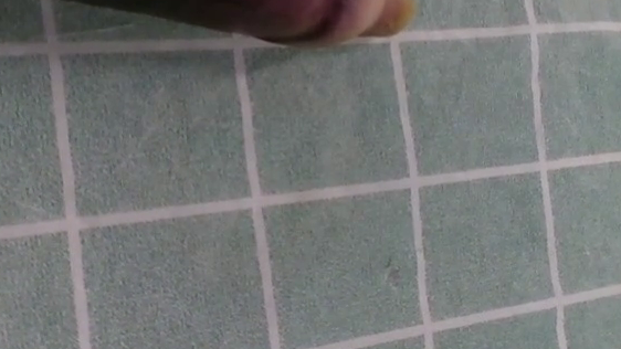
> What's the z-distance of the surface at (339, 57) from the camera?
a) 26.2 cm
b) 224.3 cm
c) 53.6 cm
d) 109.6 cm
a
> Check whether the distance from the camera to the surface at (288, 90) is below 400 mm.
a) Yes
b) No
a
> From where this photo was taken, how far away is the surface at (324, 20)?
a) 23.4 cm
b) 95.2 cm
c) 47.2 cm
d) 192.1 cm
a
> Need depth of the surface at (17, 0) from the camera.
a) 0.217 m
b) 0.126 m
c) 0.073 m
a
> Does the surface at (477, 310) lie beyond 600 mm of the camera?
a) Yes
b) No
b
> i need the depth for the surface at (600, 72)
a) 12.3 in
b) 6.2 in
a
